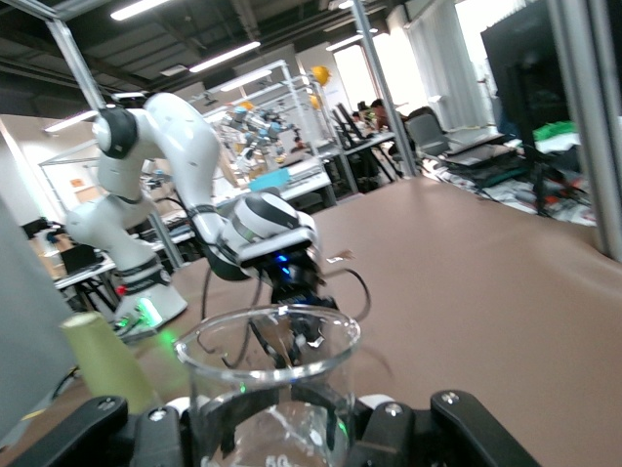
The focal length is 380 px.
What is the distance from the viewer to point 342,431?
9.6 centimetres

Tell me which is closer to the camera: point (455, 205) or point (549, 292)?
point (549, 292)

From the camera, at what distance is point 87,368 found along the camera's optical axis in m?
0.507

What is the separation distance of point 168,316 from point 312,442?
43.41 inches

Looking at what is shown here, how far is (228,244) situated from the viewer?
52.9 cm

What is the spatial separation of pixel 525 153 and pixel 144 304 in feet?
3.723

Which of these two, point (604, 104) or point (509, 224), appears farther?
point (509, 224)

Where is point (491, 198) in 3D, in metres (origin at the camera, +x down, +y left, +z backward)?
(-0.099, -0.514, -1.068)

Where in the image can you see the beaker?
(267, 375)

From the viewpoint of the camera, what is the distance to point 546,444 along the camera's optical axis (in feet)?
1.187

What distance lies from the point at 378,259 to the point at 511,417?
0.575 metres

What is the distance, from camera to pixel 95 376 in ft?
1.666

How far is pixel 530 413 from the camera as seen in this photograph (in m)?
0.398

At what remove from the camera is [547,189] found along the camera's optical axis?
3.083 ft

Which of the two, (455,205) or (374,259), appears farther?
(455,205)

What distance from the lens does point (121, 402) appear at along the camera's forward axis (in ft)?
0.334

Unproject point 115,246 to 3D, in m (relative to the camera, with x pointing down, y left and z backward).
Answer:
(0.035, 0.521, -1.005)

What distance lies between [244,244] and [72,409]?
2.096ft
